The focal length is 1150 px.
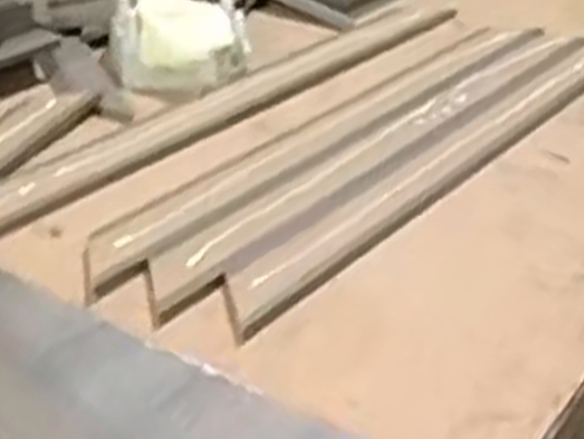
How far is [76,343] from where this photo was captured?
2.019 ft

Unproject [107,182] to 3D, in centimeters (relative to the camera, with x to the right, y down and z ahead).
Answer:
(-12.9, -2.6, 80.0)

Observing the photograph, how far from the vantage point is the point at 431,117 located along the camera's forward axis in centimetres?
95.9

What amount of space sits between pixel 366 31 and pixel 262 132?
0.269 meters

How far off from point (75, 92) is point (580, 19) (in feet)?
2.217

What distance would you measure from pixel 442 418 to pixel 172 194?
0.863ft

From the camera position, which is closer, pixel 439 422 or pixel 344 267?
pixel 439 422

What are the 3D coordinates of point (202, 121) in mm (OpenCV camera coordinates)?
(-72, -78, 911)

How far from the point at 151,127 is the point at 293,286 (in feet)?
0.804

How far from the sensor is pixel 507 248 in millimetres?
789

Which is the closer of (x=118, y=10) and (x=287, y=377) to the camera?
(x=287, y=377)

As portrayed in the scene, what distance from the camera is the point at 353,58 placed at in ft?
3.521

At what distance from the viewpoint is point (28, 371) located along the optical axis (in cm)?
57.9

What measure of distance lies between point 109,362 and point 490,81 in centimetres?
54.7

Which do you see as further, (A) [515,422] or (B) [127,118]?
(B) [127,118]

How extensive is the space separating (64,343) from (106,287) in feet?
0.240

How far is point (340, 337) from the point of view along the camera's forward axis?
66.9 cm

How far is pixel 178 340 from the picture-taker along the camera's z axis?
0.641 metres

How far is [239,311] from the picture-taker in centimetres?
66.9

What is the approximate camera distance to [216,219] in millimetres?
754

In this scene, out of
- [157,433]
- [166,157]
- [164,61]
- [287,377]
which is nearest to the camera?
[157,433]

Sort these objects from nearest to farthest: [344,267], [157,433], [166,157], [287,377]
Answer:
1. [157,433]
2. [287,377]
3. [344,267]
4. [166,157]

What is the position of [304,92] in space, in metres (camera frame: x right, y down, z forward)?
(0.010, -0.109, 0.979)
